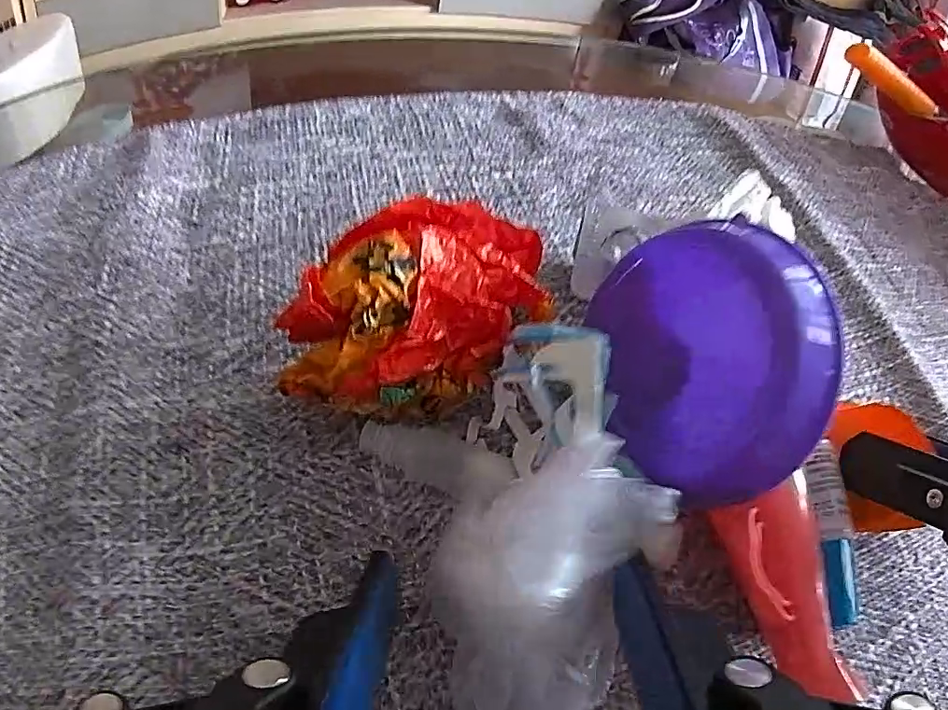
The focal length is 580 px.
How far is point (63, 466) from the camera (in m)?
0.12
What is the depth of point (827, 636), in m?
0.12
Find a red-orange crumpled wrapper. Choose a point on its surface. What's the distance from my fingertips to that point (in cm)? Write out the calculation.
Where the fingertips would meet: pixel (509, 570), depth ≈ 13.1 cm
Red-orange crumpled wrapper: pixel (415, 305), depth ≈ 12.4 cm
Forward = object depth − fingertip depth = 12.4 − 13.1 = -0.7 cm
Right of the fingertips ≈ -2.1 cm
Down from the fingertips ≈ -6.0 cm
Total distance = √(forward² + right² + down²) = √((-0.7)² + (-2.1)² + (-6.0)²) = 6.4 cm
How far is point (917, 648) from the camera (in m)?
0.14
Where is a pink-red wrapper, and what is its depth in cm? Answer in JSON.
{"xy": [784, 576], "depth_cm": 12.3}
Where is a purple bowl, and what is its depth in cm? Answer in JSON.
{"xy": [714, 361], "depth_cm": 12.7}
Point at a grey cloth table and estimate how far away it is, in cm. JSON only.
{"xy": [41, 398], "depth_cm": 13.4}
